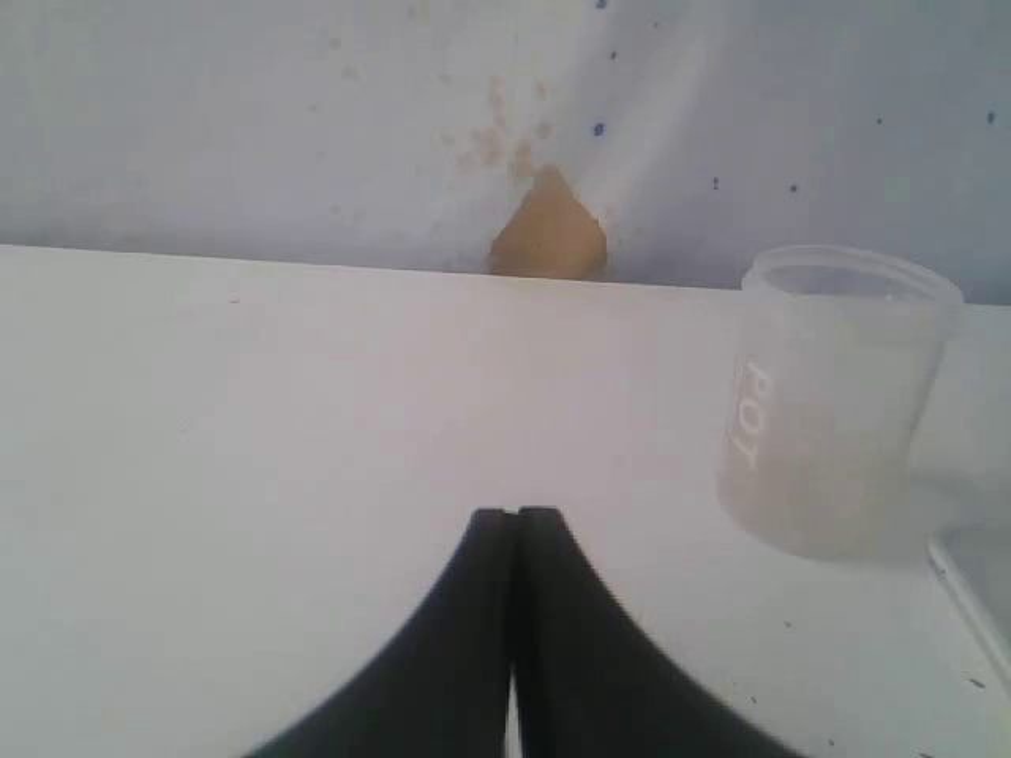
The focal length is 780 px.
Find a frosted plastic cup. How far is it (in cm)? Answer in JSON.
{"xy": [847, 330], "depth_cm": 33.4}
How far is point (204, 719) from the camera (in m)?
0.309
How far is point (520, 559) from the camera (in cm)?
9.7
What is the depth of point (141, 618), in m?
0.353
